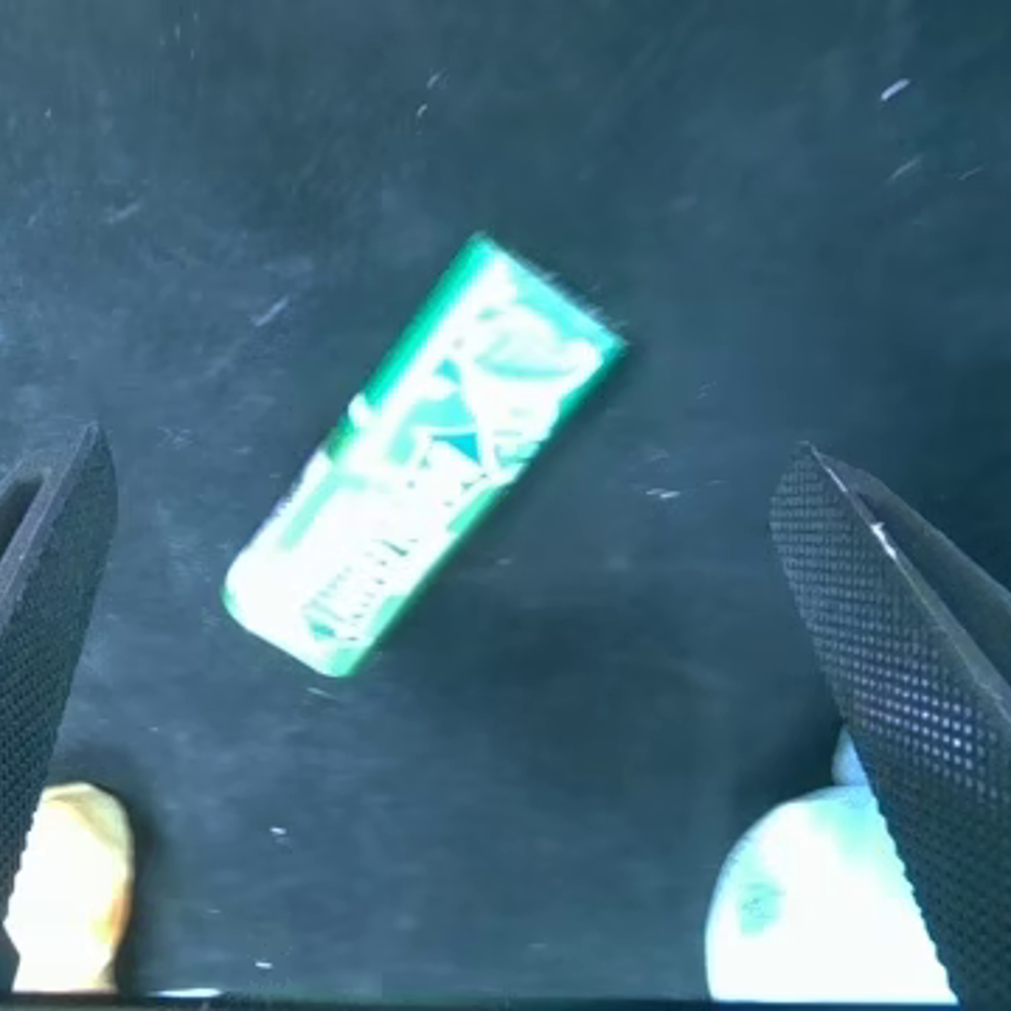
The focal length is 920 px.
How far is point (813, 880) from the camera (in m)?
0.178
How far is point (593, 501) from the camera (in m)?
0.175
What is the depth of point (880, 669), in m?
0.102
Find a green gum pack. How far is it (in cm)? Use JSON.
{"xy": [504, 352], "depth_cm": 14.4}
